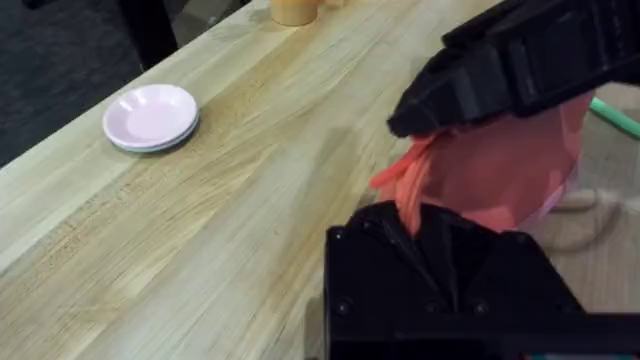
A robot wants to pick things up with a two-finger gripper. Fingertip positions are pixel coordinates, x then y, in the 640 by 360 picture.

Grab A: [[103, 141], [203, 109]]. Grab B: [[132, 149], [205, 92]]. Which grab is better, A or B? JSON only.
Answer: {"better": "A", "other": "finger_hits_object"}

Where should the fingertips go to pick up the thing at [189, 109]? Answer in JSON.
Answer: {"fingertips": [[104, 143], [203, 109]]}

